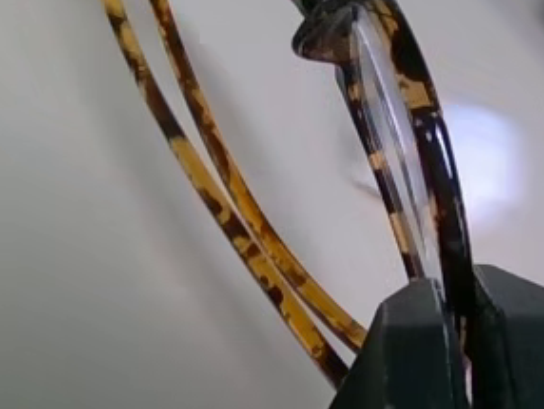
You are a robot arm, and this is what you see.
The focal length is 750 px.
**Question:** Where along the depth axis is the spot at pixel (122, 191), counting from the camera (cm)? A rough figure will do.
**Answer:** Around 17 cm.

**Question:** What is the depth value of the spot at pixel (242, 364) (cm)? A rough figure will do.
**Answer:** Around 16 cm.

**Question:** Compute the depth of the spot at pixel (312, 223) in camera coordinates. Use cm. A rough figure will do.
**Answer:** Around 20 cm.

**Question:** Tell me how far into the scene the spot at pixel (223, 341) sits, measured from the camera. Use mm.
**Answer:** Around 159 mm.

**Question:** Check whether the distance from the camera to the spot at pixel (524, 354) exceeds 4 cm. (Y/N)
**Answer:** Y.

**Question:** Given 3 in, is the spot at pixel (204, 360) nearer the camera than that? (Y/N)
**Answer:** N.

